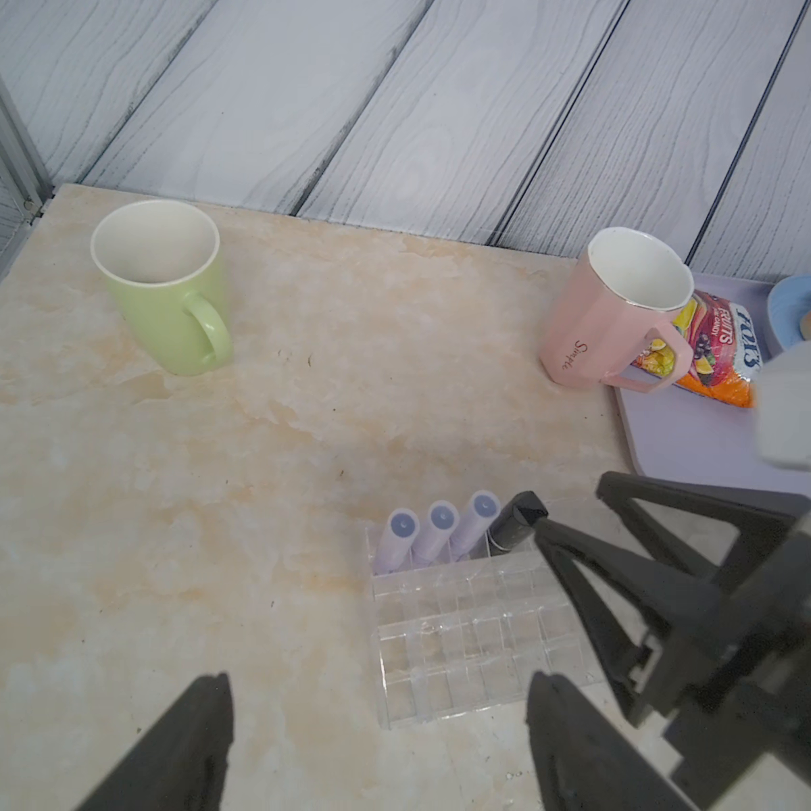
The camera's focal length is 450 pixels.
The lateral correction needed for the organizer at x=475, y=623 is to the right.
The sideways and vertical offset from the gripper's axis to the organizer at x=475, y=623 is 3 inches right and 6 inches down.
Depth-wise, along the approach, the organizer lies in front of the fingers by 6 inches.
